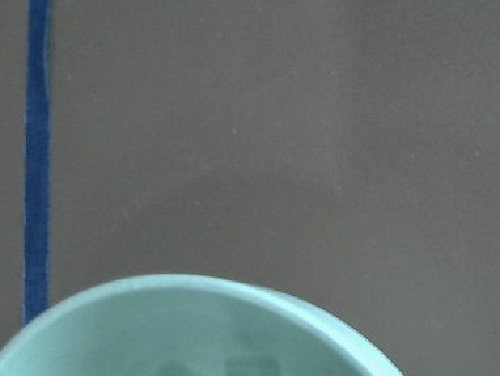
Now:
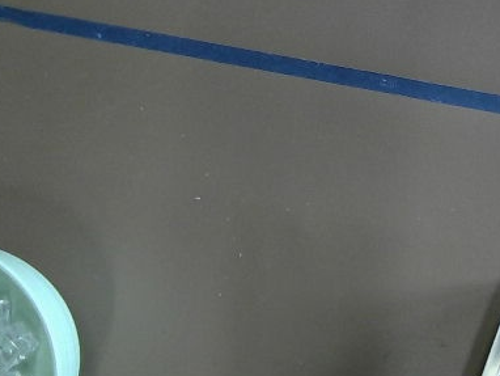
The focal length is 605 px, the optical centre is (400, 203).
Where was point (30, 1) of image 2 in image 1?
out of view
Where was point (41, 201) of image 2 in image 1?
[310, 197]
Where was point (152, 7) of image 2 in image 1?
out of view
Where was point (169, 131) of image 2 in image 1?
out of view
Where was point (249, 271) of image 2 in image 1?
out of view
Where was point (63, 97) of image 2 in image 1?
out of view
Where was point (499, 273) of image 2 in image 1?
out of view
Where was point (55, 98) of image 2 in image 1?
[310, 3]
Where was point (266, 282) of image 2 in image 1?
out of view
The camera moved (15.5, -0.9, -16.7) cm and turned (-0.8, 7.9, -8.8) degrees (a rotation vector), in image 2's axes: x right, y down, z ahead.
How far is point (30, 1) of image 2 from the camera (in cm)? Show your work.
Match in image 1: out of view, so can't triangulate
Depth ≈ 34.4 cm
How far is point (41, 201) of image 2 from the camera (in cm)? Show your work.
Match in image 1: (310, 197)
Lens distortion: small
Without the rotation = (310, 197) rotated by (0.8, -7.9, 8.8) degrees = (225, 168)
Shift in x = 225 − 41 = 184 px
Pixels from centre = 225 − 400 = -175 px
Depth = (focal length × move right − pixels from centre × move ahead) ÷ shift = (605 × 15.5 − (-175) × (-16.7)) ÷ 184 = (9377.5 − 2922.5) ÷ 184 = 6455 ÷ 184 = 35.1 cm
